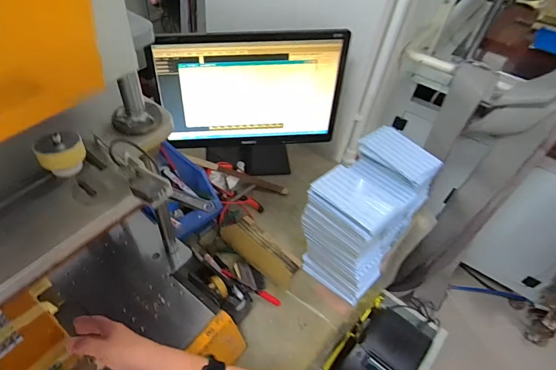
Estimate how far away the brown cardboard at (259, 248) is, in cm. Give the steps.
Opposite edges: (221, 226), (289, 286)
True size ≈ 20.7 cm
Size in pixels = √((289 - 221)² + (286 - 226)²) = 91 px
Focal length ≈ 350 px
Depth = focal length · true size / size in pixels = 350 · 20.7 / 91 = 79.6 cm
